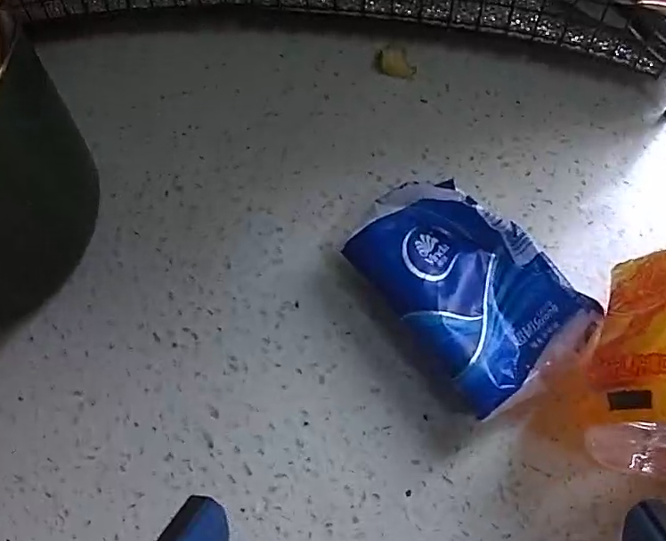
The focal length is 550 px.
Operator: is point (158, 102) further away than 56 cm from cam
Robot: No
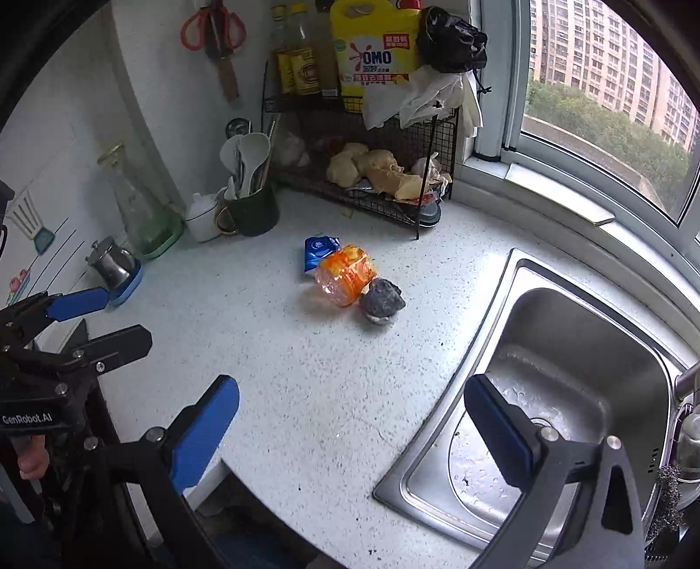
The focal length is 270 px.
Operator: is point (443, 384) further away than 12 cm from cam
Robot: Yes
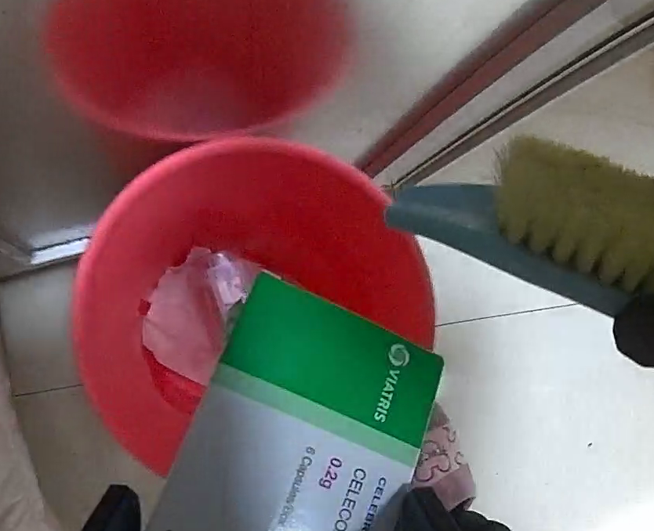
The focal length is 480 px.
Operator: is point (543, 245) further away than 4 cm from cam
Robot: Yes
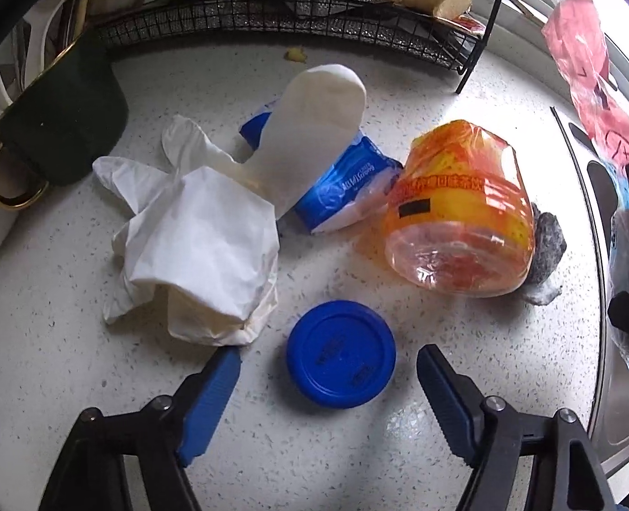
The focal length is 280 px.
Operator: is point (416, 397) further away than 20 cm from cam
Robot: No
